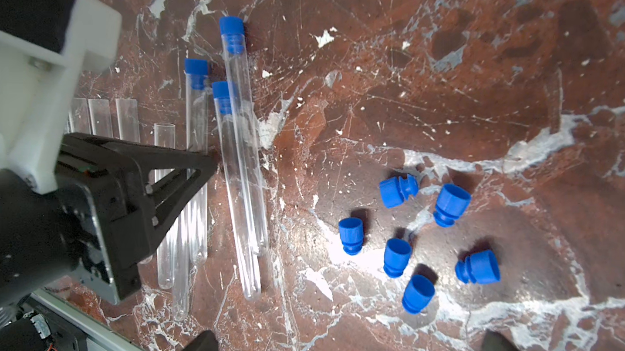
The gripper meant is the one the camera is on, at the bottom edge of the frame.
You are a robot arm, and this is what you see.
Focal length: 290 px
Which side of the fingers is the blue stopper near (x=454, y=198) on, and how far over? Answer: 2.2in to the right
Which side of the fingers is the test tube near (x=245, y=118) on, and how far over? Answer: 3.0in to the left
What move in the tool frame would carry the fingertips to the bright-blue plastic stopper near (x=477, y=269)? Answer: 2.7in to the right / 0.9in down / 2.2in forward
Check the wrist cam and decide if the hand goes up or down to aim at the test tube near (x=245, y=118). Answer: up
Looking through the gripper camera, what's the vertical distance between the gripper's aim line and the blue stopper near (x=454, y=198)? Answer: 0.4in up
